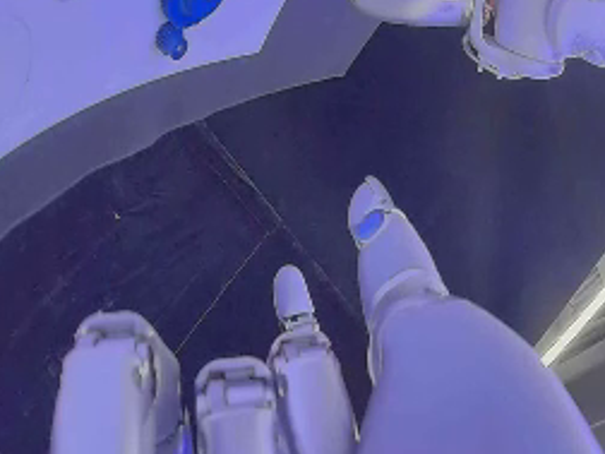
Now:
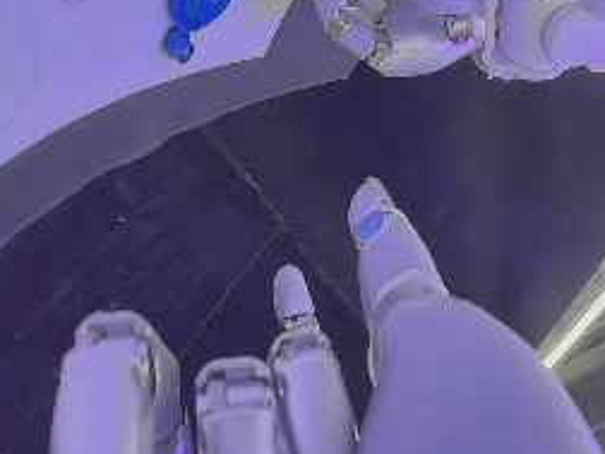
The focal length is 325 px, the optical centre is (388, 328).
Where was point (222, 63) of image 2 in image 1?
[217, 59]
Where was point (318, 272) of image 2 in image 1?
[314, 270]
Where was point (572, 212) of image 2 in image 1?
[569, 211]
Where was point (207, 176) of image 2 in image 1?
[203, 173]
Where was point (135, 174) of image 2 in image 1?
[131, 171]
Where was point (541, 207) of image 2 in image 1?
[538, 206]
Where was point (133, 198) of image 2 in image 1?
[128, 195]
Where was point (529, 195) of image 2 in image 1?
[526, 194]
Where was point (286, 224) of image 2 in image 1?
[283, 222]
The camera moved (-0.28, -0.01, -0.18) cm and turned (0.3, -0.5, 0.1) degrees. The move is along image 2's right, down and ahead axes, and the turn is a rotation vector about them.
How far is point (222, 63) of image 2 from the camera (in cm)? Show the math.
Match in image 1: (217, 59)
Lens distortion: too large to triangulate
Depth by eye ≈ 26.6 cm
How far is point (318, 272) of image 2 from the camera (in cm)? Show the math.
Match in image 1: (314, 270)
Lens distortion: too large to triangulate
Depth by eye ≈ 102.1 cm
